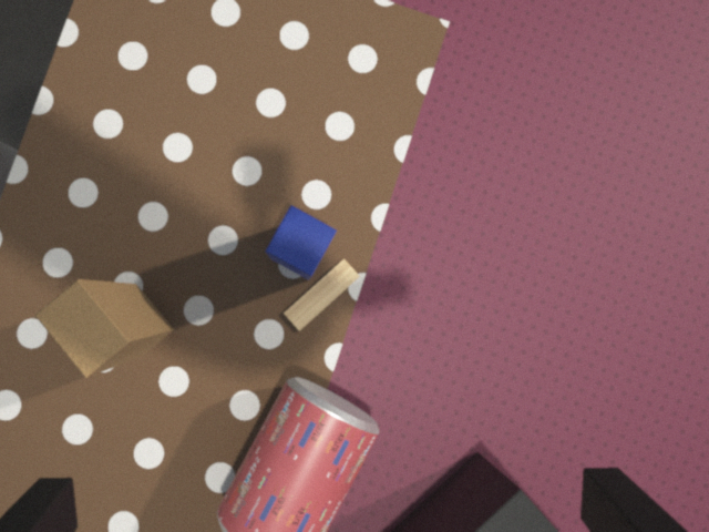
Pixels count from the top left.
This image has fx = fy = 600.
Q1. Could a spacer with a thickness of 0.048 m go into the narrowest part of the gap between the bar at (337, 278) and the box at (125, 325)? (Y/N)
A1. Y

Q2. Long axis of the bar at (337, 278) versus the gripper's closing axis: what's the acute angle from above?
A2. roughly 41 degrees

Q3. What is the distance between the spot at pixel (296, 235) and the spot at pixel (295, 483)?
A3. roughly 0.159 m

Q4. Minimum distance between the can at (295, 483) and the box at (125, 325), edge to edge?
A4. roughly 0.093 m

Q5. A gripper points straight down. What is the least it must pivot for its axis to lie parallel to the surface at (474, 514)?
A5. roughly 0 degrees

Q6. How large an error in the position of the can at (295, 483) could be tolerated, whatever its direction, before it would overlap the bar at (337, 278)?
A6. roughly 0.037 m

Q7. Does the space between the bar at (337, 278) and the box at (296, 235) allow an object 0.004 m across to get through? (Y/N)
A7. Y

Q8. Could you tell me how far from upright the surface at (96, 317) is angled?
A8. roughly 90 degrees

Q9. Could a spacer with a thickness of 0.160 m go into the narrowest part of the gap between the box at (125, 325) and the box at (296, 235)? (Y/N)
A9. N

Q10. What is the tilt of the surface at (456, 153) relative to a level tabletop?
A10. roughly 0 degrees

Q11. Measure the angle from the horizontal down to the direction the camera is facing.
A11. roughly 84 degrees

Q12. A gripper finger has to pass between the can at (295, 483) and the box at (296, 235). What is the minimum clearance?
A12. roughly 0.071 m

